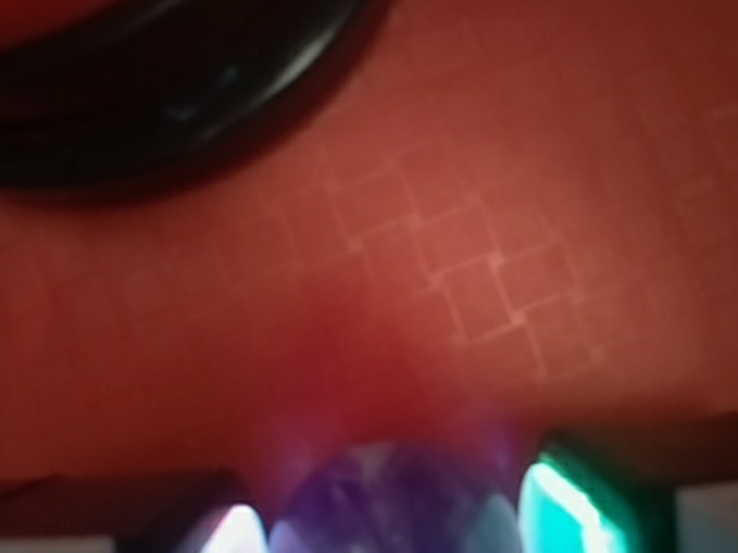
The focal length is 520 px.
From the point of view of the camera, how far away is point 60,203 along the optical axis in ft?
0.225

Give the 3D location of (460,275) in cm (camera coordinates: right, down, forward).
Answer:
(1.2, 0.0, 6.5)

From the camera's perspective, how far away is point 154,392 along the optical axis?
6.6cm

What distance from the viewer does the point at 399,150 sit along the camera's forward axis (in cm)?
6.7

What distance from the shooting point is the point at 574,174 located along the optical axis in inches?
2.59

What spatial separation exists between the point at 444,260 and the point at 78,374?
1.96 inches

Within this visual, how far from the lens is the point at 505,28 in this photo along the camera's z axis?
68 millimetres

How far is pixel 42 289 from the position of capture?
0.068 metres

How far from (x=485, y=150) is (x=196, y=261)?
40 mm

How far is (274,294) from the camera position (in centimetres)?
6.6

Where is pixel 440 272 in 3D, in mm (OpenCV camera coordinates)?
(9, -1, 66)

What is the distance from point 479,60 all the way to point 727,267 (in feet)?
0.139

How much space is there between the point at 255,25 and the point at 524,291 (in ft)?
0.145

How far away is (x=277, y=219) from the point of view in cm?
6.7

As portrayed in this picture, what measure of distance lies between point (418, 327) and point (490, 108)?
30 mm

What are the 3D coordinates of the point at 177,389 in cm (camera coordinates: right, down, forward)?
(-2.5, 1.4, 6.6)

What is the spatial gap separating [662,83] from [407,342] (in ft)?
0.157

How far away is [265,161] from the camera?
0.068 metres
